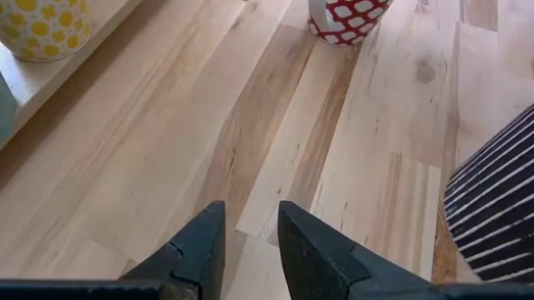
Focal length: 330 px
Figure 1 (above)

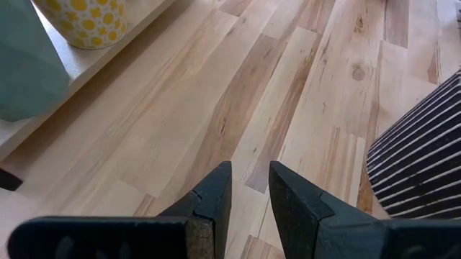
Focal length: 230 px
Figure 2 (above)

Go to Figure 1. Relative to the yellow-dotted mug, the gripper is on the right.
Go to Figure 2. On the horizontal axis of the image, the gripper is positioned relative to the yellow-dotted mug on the right.
